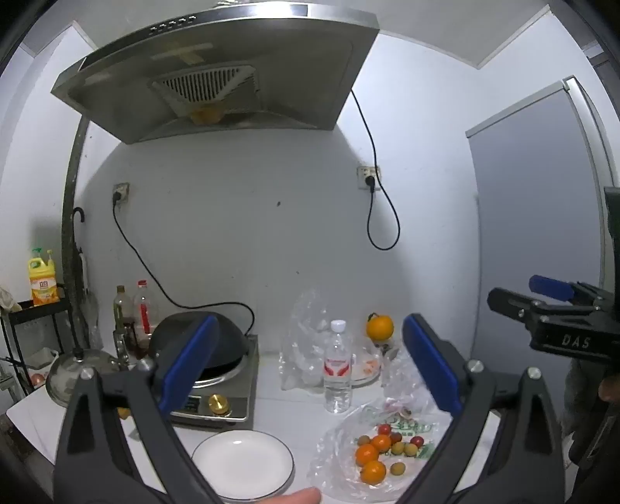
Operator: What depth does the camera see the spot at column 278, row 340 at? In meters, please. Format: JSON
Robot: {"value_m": 0.806}
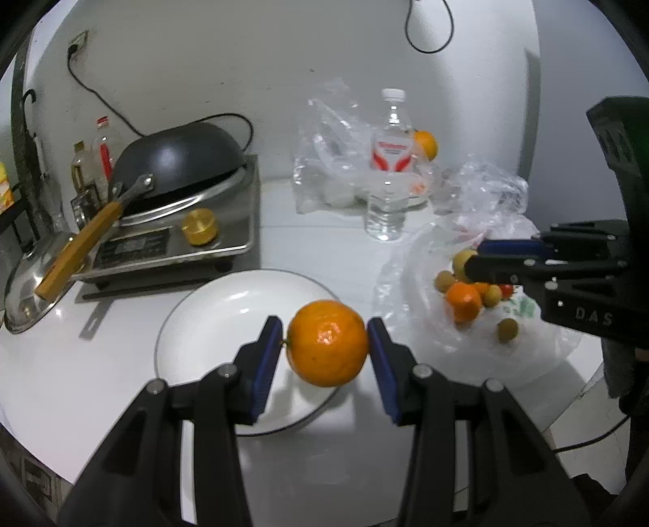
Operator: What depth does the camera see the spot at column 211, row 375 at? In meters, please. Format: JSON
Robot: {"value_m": 0.071}
